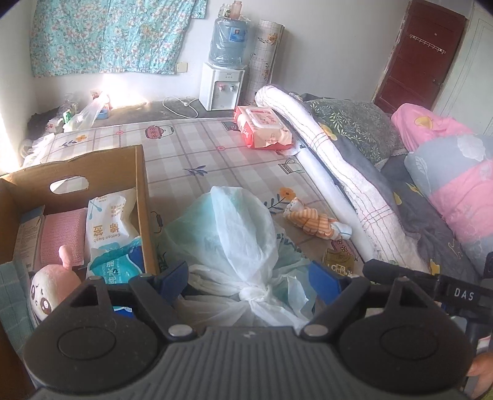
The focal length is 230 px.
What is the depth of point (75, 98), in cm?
126.9
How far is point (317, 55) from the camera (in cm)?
177.8
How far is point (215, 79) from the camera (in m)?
1.50
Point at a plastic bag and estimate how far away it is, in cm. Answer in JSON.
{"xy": [238, 256], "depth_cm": 23.9}
